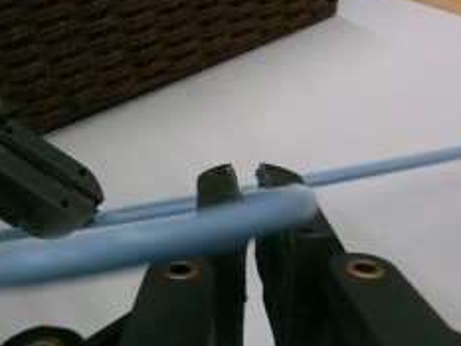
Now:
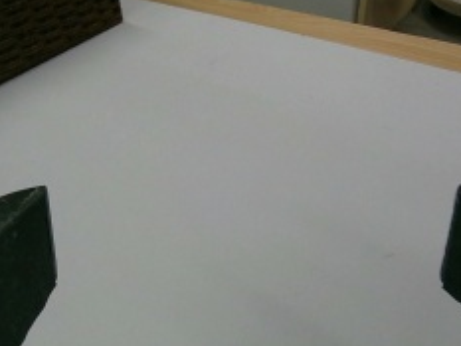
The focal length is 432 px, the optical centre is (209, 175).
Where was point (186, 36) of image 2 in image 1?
[442, 53]
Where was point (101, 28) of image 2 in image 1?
[307, 22]
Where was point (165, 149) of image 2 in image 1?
[442, 282]
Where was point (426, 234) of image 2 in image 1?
out of view
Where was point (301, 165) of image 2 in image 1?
out of view
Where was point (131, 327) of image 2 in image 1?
out of view
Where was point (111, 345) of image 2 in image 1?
out of view
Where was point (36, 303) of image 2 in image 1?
on the gripper
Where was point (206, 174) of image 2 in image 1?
out of view
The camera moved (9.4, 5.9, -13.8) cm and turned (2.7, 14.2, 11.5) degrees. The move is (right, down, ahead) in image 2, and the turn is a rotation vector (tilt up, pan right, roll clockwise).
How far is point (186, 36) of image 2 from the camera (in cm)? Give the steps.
Same point in image 1: (442, 53)
Lens distortion: small
With the camera's turn undone = (442, 53) rotated by (-2.7, -14.2, -11.5) degrees = (293, 55)
Disparity in x = 293 - 186 = 107 px
Pixels from centre = 293 - 209 = 84 px
Depth = (focal length × move right - pixels from centre × move ahead) / disparity = (432 × 9.4 - 84 × (-13.8)) / 107 = (4060.8 - (-1159.2)) / 107 = 5220 / 107 = 48.8 cm
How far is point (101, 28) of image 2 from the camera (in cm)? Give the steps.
Same point in image 1: (307, 22)
Lens distortion: small
With the camera's turn undone = (307, 22) rotated by (-2.7, -14.2, -11.5) degrees = (169, 41)
Disparity in x = 169 - 101 = 68 px
Pixels from centre = 169 - 209 = -40 px
Depth = (focal length × move right - pixels from centre × move ahead) / disparity = (432 × 9.4 - (-40) × (-13.8)) / 68 = (4060.8 - 552) / 68 = 3508.8 / 68 = 51.6 cm
